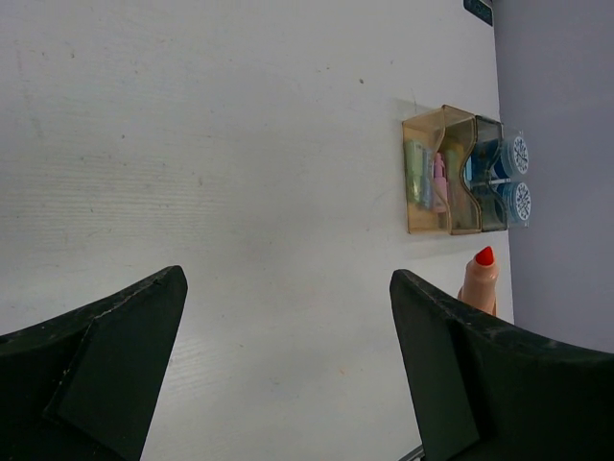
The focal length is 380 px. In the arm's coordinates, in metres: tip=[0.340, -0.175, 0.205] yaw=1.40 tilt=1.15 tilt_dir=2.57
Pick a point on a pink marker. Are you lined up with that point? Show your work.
Pink marker: at (439, 167)
Where the gripper would land if it went straight down: (137, 275)
Error right in the image ~ 0.392 m
Error up in the image ~ 0.152 m
Image right, in the arm's axes = (cos(yaw), sin(yaw)) = (cos(1.40), sin(1.40)) = (0.170, 0.985)
Image up, in the arm's axes = (-sin(yaw), cos(yaw)) = (-0.985, 0.170)
Move = error right * image right + error up * image up = 0.392 * (0.170, 0.985) + 0.152 * (-0.985, 0.170) = (-0.083, 0.412) m
New position = tip + move = (0.340, -0.175) + (-0.083, 0.412) = (0.257, 0.237) m
Distance to move = sqrt((-0.083)**2 + 0.412**2) = 0.420 m
Lined up (within 0.02 m)? 0.420 >= 0.02, so no
